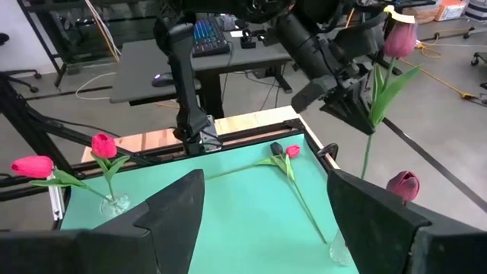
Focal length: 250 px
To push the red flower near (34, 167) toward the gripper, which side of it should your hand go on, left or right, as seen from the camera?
Left
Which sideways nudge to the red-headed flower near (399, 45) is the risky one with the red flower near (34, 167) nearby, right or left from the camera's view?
Left
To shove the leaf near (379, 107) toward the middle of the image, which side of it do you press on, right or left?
Right
